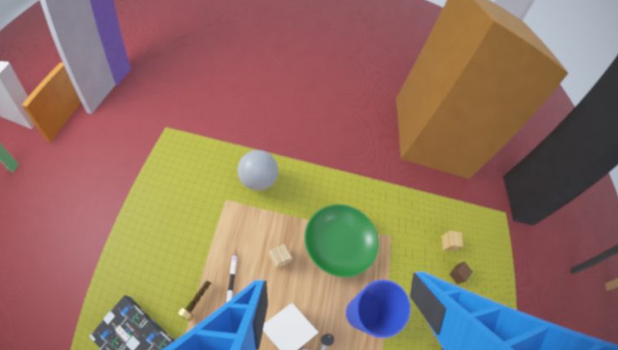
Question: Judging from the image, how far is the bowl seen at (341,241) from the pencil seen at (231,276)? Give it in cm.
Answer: 18.2 cm

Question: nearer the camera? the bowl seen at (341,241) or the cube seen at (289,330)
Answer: the cube

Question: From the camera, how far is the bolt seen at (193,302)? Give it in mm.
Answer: 327 mm

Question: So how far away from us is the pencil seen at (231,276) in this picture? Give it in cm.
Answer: 36.7 cm

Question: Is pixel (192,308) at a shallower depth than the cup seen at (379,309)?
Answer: yes

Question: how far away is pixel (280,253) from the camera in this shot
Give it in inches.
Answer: 15.1 in

